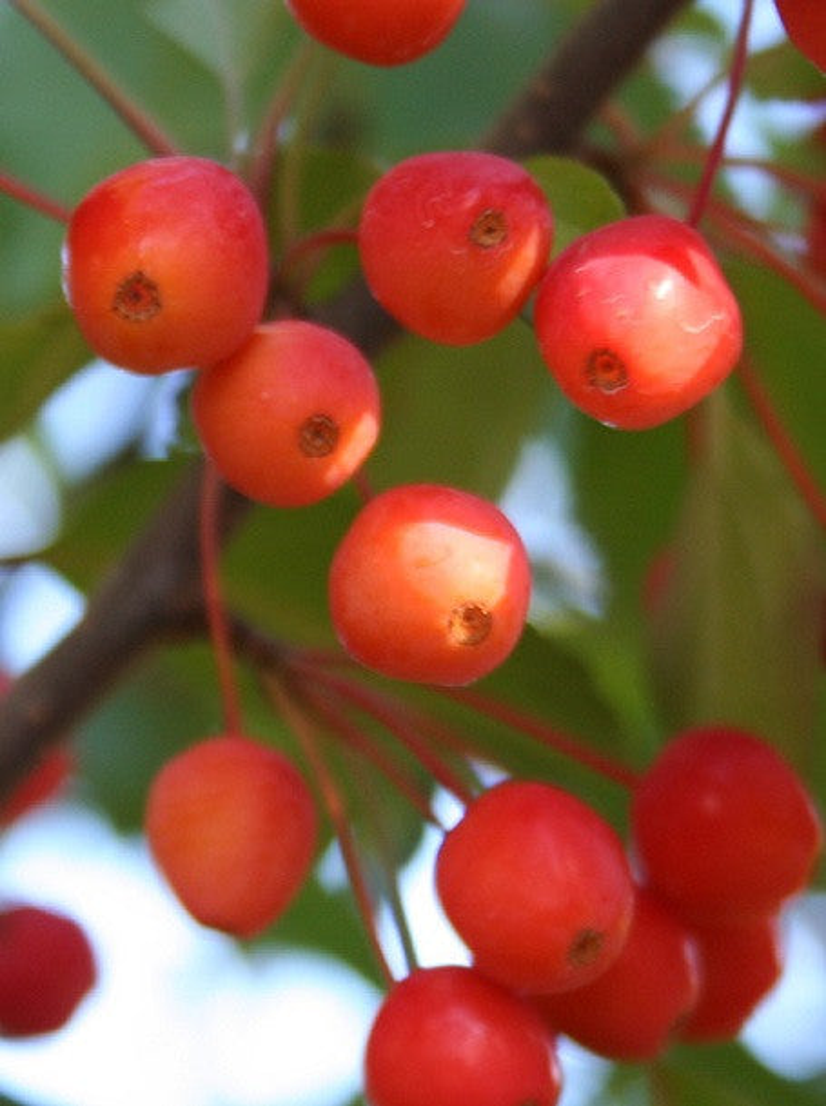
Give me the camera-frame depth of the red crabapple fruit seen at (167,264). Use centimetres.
~16.5cm
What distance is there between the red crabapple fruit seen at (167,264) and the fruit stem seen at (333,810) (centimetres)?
~4.9cm
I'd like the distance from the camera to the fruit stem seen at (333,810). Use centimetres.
~20.1cm
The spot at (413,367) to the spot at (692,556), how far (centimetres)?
~3.0cm
